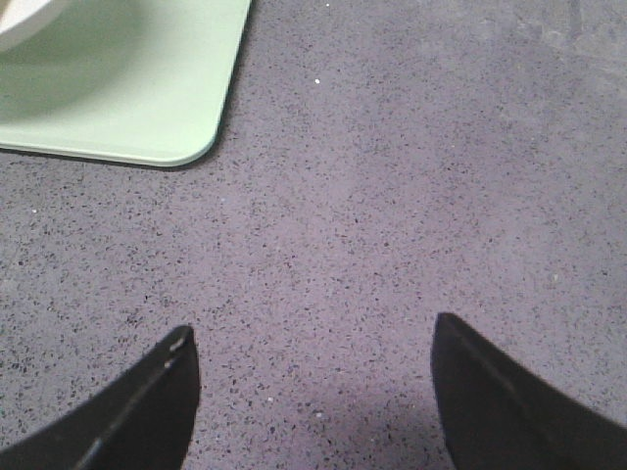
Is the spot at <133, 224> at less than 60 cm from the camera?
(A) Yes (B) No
A
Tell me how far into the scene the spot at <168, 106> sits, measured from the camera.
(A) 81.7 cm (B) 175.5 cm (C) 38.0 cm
C
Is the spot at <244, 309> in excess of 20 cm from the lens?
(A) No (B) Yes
B
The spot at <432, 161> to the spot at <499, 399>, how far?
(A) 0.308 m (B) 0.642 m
A
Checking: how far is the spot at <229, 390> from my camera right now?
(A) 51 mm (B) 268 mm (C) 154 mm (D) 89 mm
B
